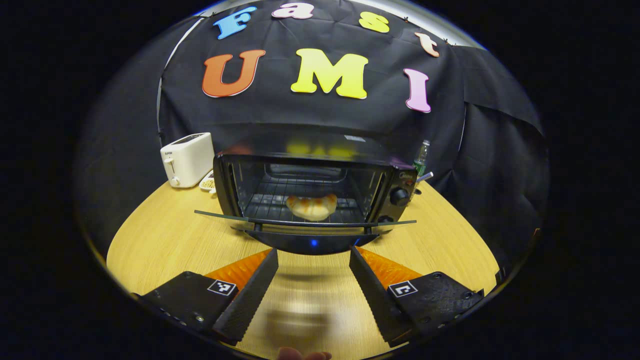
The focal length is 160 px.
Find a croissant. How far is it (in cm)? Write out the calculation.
Position in the image: (312, 209)
Edge pixels: (289, 209), (336, 206)
Size in pixels = √((336 - 289)² + (209 - 206)²) = 47 px
Physical size ≈ 8.8 cm
Distance from the camera = focal length × physical size / size in pixels = 160 × 8.8 / 47 = 30.0 cm
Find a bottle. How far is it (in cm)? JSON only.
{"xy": [421, 156], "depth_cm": 50.5}
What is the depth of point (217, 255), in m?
0.218
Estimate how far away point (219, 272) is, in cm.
8.2
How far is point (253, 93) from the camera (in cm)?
52.8
